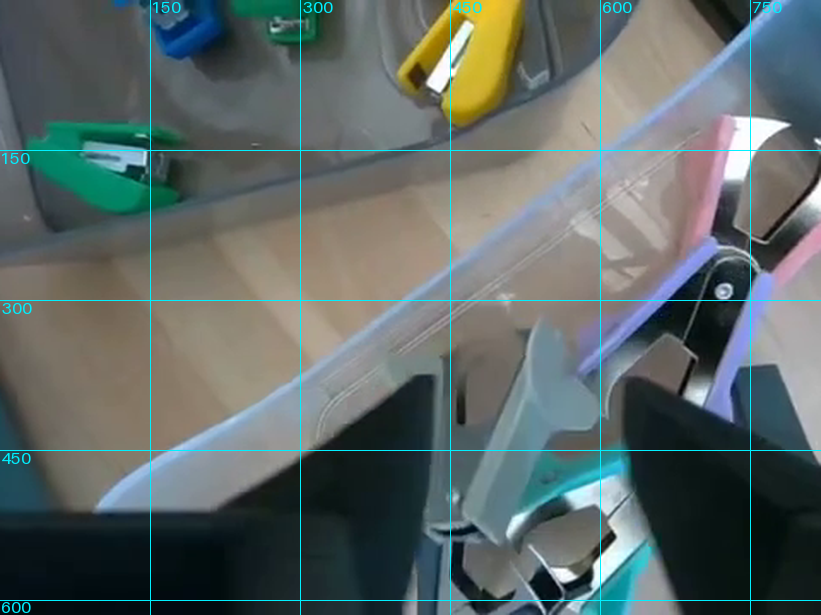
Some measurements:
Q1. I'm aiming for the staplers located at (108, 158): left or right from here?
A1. Left.

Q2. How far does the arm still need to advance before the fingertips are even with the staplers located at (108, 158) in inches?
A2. 2.8 in.

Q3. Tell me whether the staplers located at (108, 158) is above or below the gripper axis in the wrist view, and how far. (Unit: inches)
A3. Up 1.6 in.

